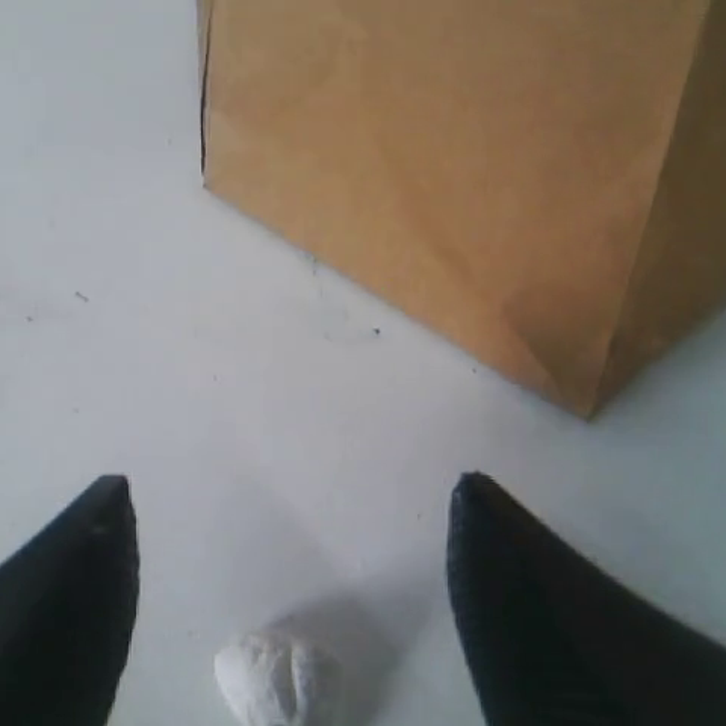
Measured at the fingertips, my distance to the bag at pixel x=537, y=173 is 8.0 cm.
